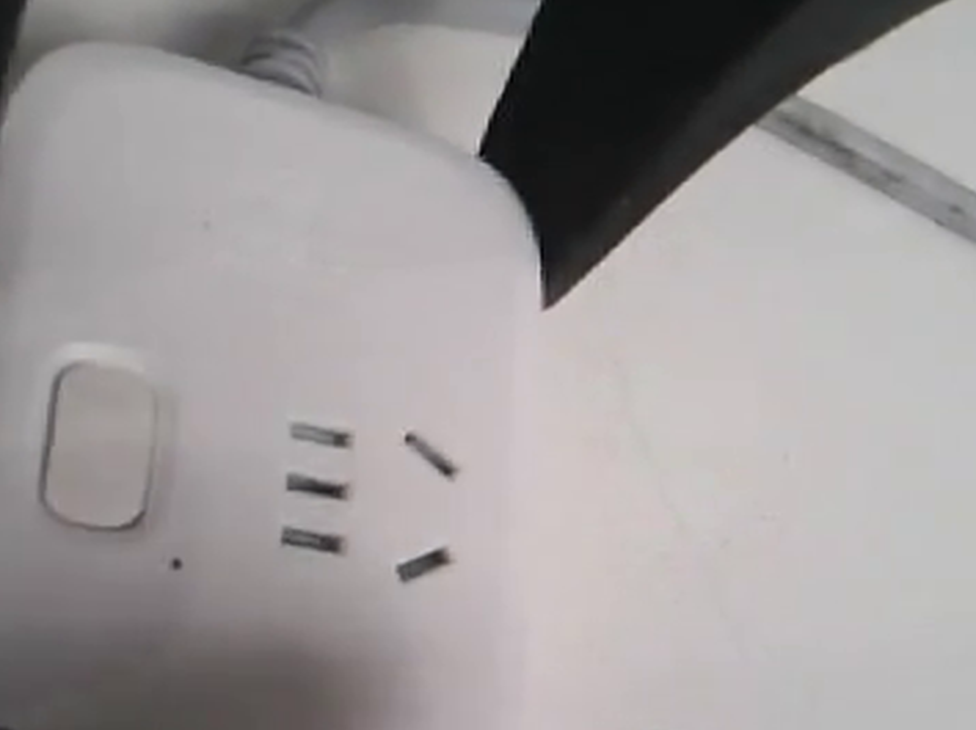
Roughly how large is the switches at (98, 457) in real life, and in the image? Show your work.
True size: about 1.7 cm
Endpoints: (91, 527), (109, 368)
Size in the image = sqrt((109 - 91)^2 + (527 - 368)^2) = 160 px
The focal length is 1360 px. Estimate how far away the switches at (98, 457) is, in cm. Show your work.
Depth = focal length * true size / size in the image = 1360 * 1.7 / 160 = 14.4 cm
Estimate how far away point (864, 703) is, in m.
0.208
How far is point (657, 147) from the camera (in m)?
0.154
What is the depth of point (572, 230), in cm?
16.8
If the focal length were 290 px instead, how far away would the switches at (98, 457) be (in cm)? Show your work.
Depth = focal length * true size / size in the image = 290 * 1.7 / 160 = 3.1 cm
